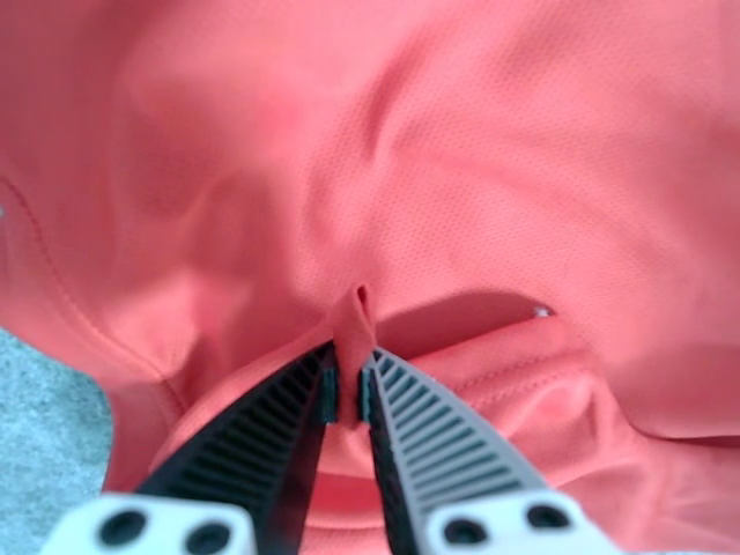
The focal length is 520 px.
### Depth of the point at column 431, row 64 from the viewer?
4.8 in

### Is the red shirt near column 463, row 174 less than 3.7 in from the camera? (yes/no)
no

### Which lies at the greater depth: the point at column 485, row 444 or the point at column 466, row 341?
the point at column 466, row 341

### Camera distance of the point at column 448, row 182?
5.3 in

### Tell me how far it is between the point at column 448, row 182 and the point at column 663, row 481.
4.9 in

